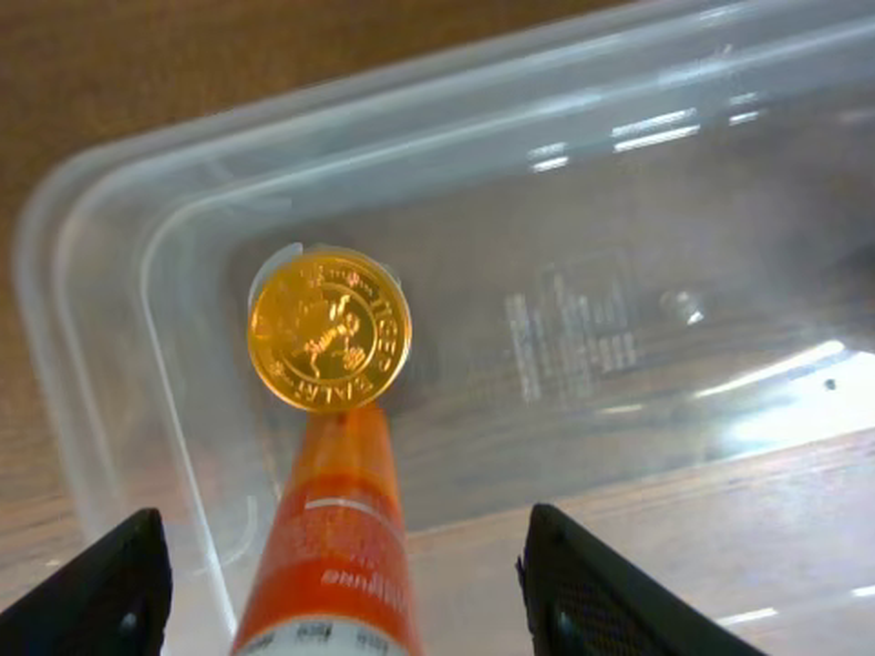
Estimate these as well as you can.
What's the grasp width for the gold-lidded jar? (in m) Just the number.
0.038
